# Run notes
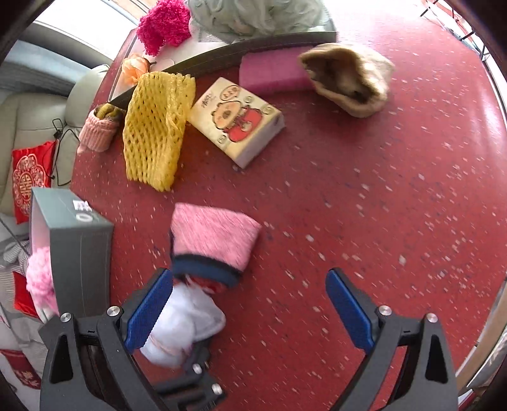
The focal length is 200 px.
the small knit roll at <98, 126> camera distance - 18.2 centimetres.
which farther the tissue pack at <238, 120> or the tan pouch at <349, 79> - The tissue pack.
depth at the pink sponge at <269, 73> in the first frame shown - 13.3 centimetres.
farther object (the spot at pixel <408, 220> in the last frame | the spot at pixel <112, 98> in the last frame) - The spot at pixel <112, 98> in the last frame.
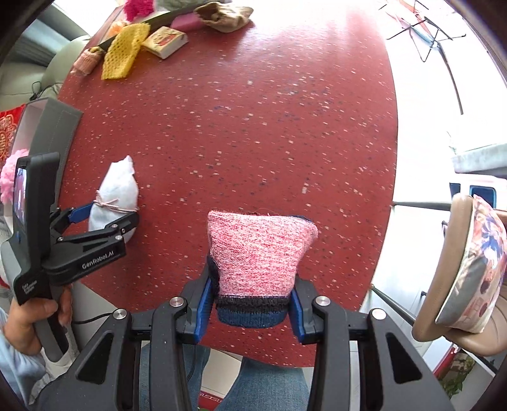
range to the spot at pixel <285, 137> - 21.4 centimetres.
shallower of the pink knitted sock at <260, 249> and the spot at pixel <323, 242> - The pink knitted sock at <260, 249>.
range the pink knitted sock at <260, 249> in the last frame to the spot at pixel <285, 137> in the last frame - 17.1 centimetres.
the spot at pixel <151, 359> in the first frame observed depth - 12.5 centimetres.
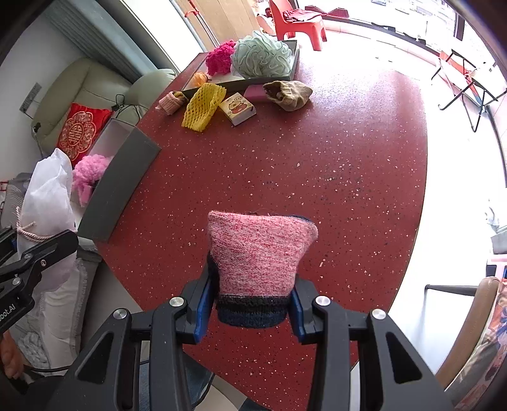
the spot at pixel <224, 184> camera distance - 33.3 centimetres.
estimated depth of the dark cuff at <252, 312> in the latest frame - 8.2 centimetres.
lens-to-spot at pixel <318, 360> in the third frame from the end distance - 14.1 centimetres.
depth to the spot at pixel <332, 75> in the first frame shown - 10.0 centimetres.
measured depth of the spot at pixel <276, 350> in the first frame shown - 15.5 centimetres.
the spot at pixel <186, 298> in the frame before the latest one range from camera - 8.2 centimetres.
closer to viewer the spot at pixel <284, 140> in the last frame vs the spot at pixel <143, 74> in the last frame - The spot at pixel <284, 140> in the last frame.
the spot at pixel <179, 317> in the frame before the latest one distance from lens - 7.1 centimetres.
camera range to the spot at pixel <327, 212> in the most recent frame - 26.5 centimetres.
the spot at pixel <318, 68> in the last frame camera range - 35.0 centimetres.
